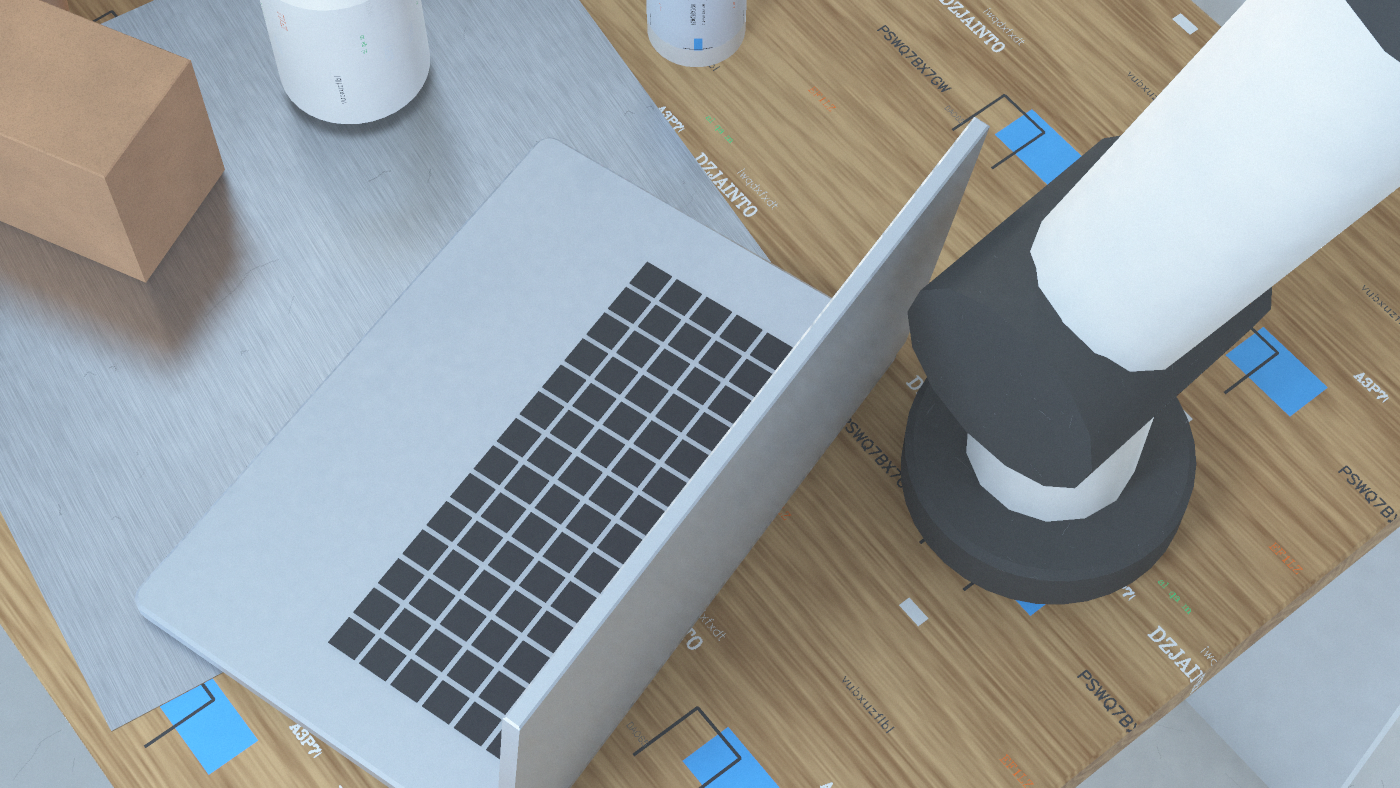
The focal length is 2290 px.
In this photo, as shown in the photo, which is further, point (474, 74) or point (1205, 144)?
point (474, 74)

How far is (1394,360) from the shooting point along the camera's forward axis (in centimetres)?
118.9

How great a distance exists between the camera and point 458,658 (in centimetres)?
109.3

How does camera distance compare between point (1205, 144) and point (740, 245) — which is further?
point (740, 245)

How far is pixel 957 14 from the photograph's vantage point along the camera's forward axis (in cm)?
130.0

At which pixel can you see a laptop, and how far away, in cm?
(535, 474), 114.0 cm

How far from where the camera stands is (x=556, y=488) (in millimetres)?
1136

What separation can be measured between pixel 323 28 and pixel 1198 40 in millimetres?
487

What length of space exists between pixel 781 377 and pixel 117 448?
40.2cm

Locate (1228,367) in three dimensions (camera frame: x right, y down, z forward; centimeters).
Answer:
(27.3, -1.4, 118.7)

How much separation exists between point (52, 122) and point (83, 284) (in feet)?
0.339

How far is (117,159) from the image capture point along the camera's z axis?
113.2cm

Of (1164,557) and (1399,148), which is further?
(1164,557)

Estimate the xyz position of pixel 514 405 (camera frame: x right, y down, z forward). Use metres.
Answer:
(-0.094, 0.006, 1.161)

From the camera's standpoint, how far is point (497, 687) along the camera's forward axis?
42.70 inches

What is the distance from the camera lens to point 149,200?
3.867 ft

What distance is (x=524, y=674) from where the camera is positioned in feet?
3.569

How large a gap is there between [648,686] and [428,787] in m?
0.116
